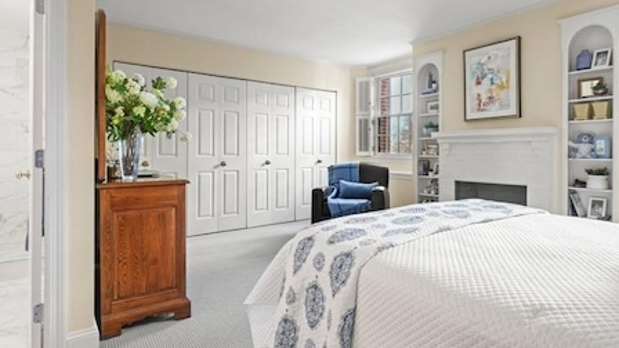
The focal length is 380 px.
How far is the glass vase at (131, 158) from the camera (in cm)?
246.3
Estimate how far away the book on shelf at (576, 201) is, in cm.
359.4
